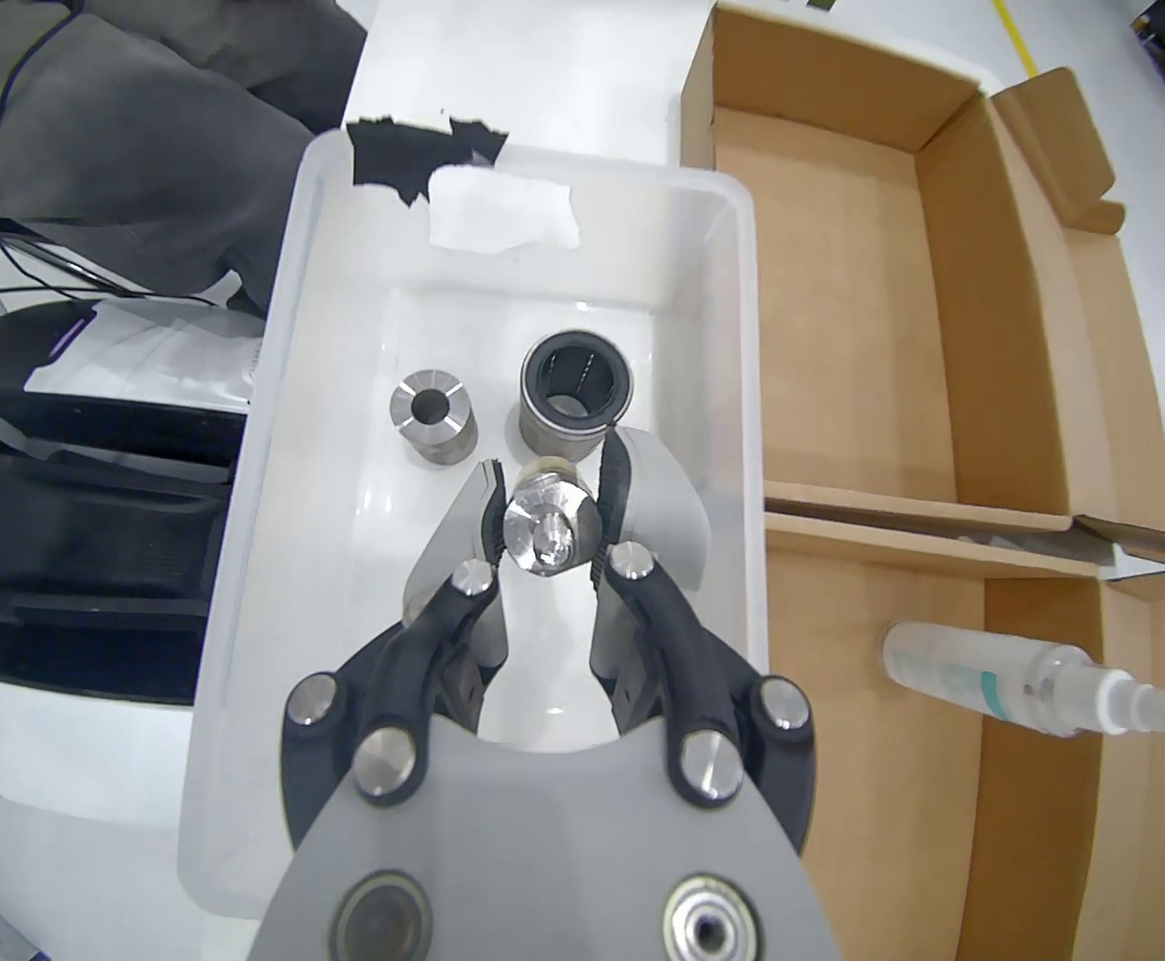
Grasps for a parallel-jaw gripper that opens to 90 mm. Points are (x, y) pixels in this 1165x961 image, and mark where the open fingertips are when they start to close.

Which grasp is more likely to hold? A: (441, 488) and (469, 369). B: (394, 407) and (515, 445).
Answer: A

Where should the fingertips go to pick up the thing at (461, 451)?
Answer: [[423, 360], [474, 484]]

